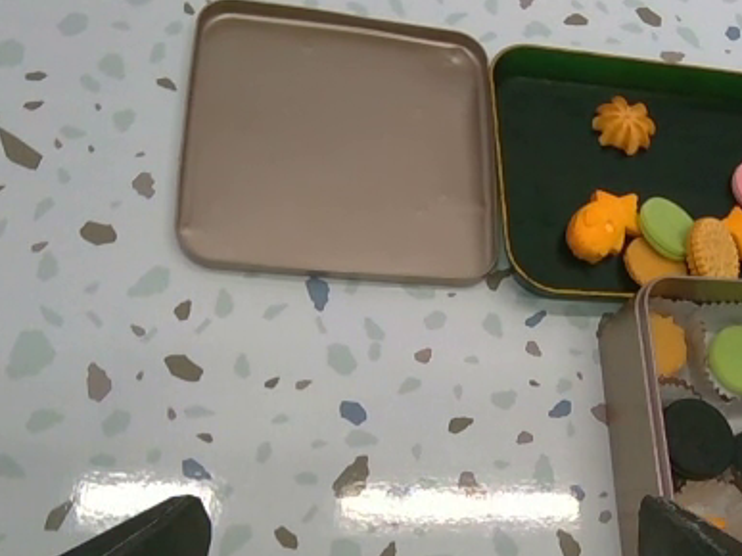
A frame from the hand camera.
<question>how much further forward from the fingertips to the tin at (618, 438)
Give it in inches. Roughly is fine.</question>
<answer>7 inches ahead.</answer>
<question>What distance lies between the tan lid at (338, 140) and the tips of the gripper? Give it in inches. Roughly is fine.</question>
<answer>About 14 inches from the tan lid at (338, 140).</answer>
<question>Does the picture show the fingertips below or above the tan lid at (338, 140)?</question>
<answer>In the picture, the fingertips are below the tan lid at (338, 140).</answer>
